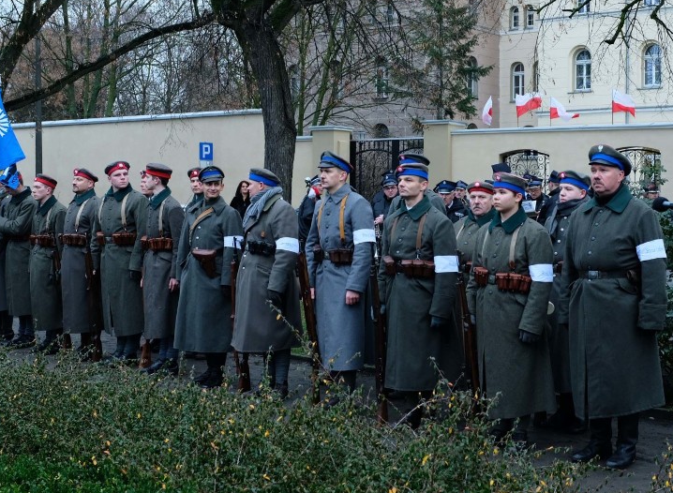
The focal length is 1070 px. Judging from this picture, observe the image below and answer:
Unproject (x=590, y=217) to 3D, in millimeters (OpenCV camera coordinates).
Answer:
(1627, -183, 6778)

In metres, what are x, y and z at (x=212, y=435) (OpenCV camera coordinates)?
(-0.58, 0.89, 5.03)

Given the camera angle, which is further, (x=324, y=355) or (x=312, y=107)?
(x=312, y=107)

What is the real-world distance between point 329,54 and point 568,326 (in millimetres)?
13242

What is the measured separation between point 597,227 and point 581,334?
688 millimetres

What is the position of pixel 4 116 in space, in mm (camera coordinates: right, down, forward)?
(-4276, -1671, 13829)

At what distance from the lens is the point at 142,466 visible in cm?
505

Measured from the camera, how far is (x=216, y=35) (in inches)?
637

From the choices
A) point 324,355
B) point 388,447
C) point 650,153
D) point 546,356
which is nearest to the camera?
point 388,447

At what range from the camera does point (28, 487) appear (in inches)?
202

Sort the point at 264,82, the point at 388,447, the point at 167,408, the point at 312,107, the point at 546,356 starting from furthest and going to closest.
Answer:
the point at 312,107, the point at 264,82, the point at 546,356, the point at 167,408, the point at 388,447

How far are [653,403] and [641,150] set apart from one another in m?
15.7

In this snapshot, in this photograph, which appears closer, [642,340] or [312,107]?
[642,340]

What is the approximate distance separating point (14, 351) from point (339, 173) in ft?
16.4

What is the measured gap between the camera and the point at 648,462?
6.80 metres

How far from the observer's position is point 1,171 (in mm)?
13039

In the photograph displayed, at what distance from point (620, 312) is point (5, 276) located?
26.2 feet

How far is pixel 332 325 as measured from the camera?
8.36 m

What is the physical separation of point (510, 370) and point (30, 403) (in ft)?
9.91

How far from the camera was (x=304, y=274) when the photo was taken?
8663 millimetres

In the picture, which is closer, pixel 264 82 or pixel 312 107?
pixel 264 82

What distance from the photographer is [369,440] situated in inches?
190

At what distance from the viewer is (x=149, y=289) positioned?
1023 centimetres
